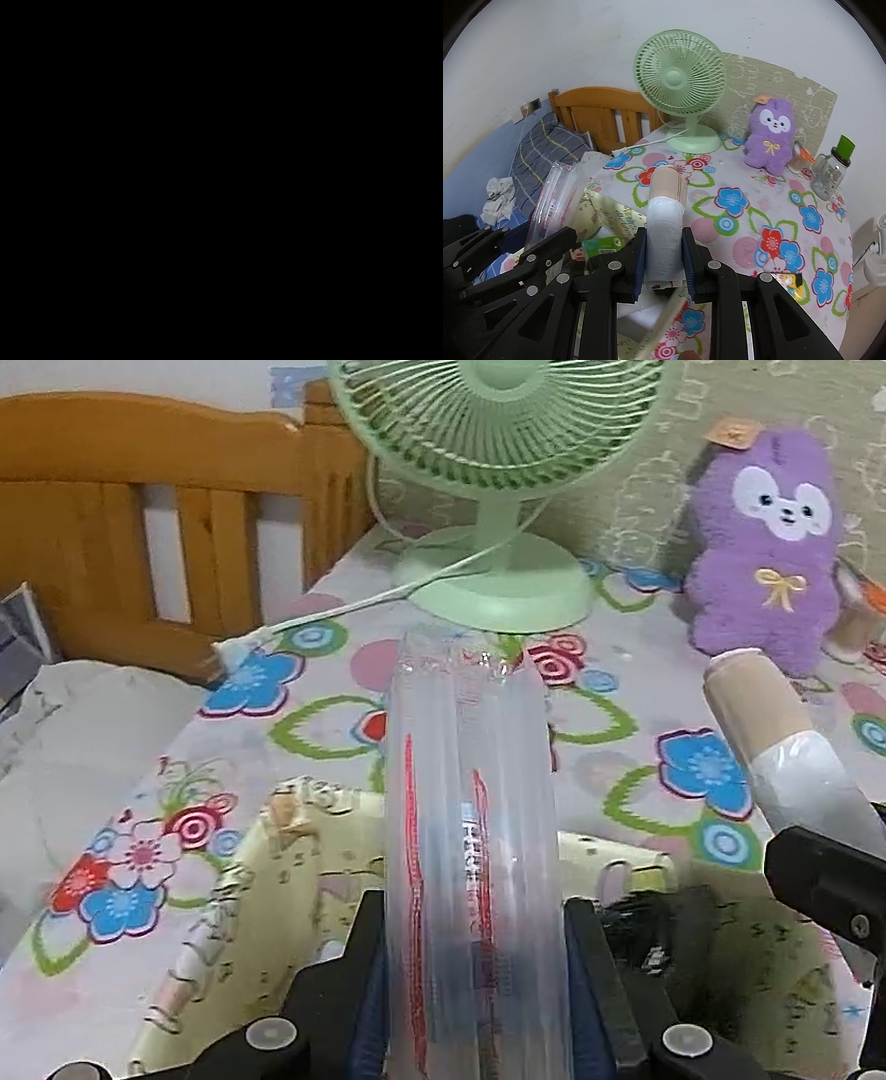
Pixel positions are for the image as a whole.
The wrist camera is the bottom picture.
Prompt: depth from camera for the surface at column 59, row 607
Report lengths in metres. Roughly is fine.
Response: About 0.80 m.

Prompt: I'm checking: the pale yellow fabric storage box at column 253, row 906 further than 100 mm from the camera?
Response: Yes

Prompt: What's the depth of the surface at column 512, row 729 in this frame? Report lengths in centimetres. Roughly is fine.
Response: Looks like 12 cm.

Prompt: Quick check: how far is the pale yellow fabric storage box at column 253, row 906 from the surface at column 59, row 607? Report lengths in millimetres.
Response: Estimated: 807 mm.

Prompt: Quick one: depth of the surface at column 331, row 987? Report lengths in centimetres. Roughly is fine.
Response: 9 cm from the camera.

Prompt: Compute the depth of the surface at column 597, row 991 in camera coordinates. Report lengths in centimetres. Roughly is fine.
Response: Looks like 9 cm.

